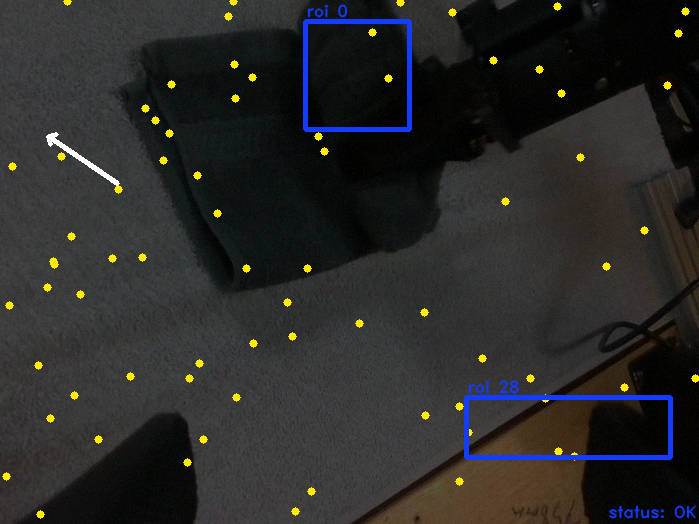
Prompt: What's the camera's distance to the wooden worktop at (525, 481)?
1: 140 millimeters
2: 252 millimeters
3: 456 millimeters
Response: 3: 456 millimeters

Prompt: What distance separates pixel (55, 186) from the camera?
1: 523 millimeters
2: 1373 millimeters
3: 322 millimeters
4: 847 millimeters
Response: 3: 322 millimeters

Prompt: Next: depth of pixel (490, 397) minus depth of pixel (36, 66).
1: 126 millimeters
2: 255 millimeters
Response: 1: 126 millimeters

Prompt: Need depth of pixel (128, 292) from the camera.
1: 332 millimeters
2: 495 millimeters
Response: 1: 332 millimeters

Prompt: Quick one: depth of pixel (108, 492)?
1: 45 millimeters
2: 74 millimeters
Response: 2: 74 millimeters

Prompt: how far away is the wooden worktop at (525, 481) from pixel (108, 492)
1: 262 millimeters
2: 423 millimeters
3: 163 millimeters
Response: 2: 423 millimeters

